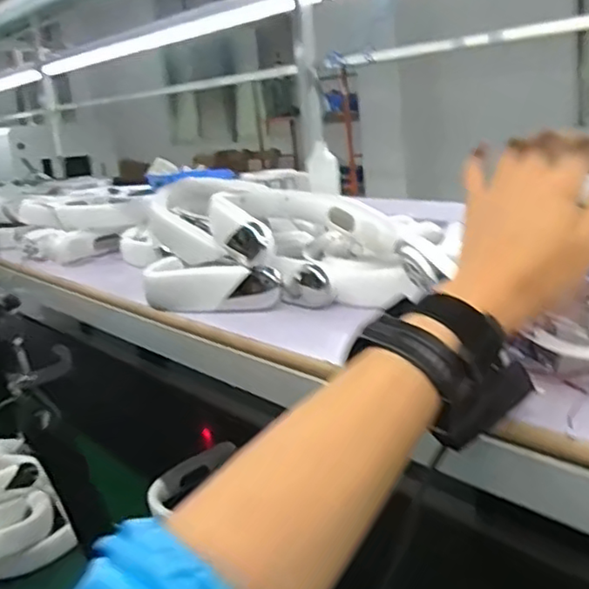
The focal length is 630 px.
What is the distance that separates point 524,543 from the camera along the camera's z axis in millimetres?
944

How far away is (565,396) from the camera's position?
433mm

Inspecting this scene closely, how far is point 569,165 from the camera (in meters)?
0.406

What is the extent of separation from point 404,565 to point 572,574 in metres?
0.255

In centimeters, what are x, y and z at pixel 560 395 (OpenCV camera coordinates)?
(19.1, 7.2, 43.5)

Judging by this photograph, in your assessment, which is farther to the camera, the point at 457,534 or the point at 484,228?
the point at 457,534

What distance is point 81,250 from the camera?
1.170 metres

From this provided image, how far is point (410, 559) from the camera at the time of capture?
101.2 centimetres

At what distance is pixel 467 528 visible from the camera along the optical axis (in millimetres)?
991

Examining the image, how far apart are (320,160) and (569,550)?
1.128m

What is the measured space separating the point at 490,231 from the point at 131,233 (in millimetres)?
867

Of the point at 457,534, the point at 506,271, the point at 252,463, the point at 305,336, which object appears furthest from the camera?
the point at 457,534

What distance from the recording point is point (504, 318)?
15.00 inches

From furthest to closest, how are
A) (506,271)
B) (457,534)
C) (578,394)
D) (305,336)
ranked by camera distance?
1. (457,534)
2. (305,336)
3. (578,394)
4. (506,271)

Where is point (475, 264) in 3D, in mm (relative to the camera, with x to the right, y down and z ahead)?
(120, -20, 404)

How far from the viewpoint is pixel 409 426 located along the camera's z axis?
34.4 cm

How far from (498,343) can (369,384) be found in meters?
0.083

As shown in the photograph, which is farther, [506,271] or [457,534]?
[457,534]

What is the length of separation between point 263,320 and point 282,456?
1.381 ft

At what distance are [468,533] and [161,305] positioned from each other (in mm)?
594

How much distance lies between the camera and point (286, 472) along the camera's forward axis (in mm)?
334

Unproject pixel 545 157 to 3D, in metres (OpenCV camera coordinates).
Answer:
(0.180, -0.098, 0.425)
